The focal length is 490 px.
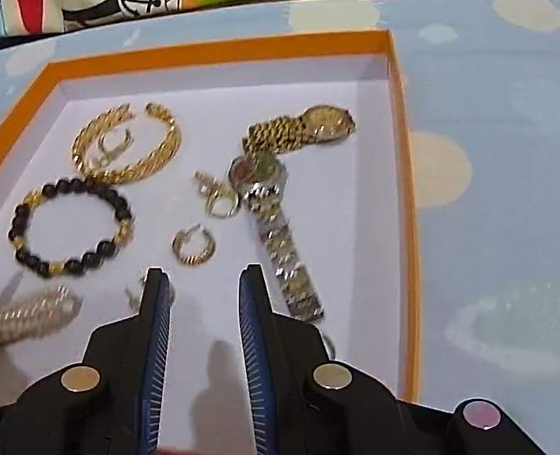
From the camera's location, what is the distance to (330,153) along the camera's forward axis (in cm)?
22.4

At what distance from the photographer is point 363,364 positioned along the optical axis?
0.160m

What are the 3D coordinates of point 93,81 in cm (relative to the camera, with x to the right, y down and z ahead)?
(-11.2, -8.8, 27.4)

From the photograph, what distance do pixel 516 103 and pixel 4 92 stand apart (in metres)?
0.342

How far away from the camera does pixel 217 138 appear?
24.2 centimetres

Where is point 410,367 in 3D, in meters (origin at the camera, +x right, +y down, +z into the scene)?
(0.038, 0.040, 0.132)

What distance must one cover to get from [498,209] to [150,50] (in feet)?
0.652

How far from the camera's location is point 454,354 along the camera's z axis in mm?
156

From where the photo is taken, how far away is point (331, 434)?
0.073 m

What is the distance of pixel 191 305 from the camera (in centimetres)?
18.4

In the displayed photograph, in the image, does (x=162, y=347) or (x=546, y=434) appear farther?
(x=546, y=434)

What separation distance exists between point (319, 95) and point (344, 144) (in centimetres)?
4.1

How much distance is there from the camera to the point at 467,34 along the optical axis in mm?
270

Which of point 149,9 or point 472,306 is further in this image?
point 149,9

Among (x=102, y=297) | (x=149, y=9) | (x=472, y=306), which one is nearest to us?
(x=472, y=306)

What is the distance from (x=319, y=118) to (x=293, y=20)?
4.44 inches

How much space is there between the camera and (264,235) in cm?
19.3
